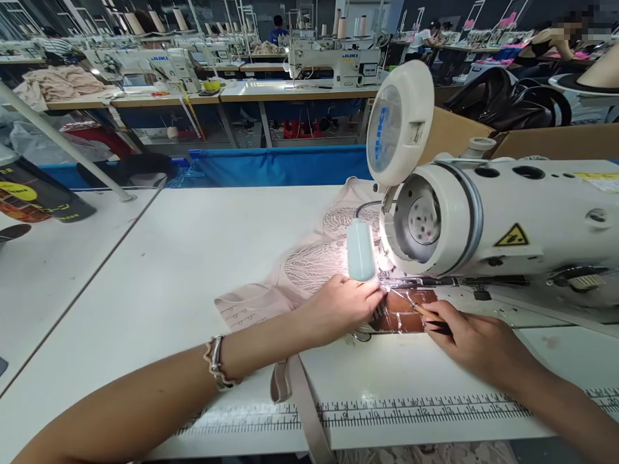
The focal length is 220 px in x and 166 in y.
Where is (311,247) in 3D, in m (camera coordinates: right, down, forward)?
(0.003, 0.034, 0.368)

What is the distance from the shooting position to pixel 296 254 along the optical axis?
359 millimetres

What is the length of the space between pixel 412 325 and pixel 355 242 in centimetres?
18.6

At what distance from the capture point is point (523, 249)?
13.2 centimetres

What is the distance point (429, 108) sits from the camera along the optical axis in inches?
5.27

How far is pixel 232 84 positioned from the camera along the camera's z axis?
1.407 meters

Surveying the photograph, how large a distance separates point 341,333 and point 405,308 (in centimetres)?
11.9

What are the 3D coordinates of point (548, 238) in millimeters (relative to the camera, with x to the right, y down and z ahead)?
(145, 5, 131)

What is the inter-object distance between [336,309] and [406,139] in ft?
0.735

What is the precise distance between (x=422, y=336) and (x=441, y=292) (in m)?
0.091

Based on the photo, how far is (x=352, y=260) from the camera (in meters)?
0.224

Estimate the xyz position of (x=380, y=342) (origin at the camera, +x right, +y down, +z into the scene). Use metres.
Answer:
(0.090, 0.187, 0.274)

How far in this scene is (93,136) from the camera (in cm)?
188.6

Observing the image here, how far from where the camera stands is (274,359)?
0.225m

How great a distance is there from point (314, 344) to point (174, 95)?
1817 mm

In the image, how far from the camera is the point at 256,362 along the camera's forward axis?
8.50 inches

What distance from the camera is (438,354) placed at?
0.261m

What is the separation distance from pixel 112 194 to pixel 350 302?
0.630m
